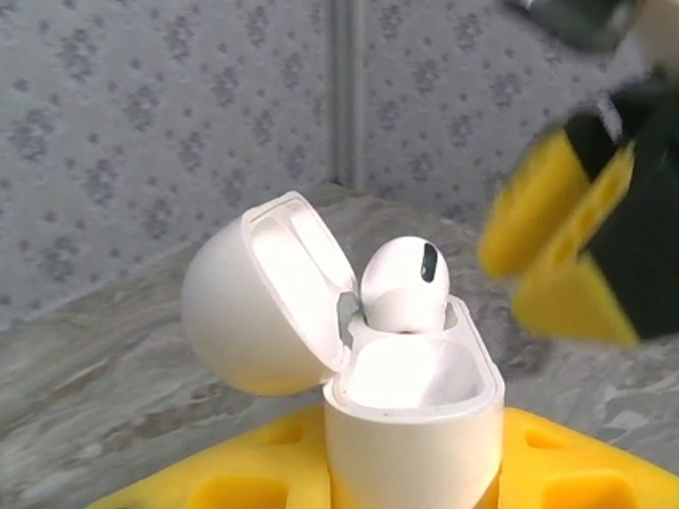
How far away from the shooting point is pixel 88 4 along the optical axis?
601 millimetres

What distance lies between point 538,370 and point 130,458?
329 mm

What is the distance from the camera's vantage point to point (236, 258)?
2.65 inches

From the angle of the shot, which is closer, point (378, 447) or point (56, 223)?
point (378, 447)

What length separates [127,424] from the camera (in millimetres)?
499

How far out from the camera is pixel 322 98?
0.900m

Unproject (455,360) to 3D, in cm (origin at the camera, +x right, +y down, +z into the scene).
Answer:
(1.4, 1.3, 7.6)

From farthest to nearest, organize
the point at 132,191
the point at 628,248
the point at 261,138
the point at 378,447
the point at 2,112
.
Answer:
the point at 261,138
the point at 132,191
the point at 2,112
the point at 628,248
the point at 378,447

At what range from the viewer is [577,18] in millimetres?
185

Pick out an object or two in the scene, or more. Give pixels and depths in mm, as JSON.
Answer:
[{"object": "upright white charging case", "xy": [412, 453], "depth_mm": 65}]

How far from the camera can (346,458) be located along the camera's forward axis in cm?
6.9

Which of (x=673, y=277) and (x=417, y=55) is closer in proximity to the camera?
(x=673, y=277)

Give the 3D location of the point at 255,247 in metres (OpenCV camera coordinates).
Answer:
(-0.009, -0.001, 0.068)

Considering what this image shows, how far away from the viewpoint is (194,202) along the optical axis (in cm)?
77.1

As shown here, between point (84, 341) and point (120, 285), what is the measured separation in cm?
9.4

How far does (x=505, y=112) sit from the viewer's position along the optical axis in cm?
76.8

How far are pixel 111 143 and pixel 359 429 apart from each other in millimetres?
654

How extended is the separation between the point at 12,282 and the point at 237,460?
627 mm
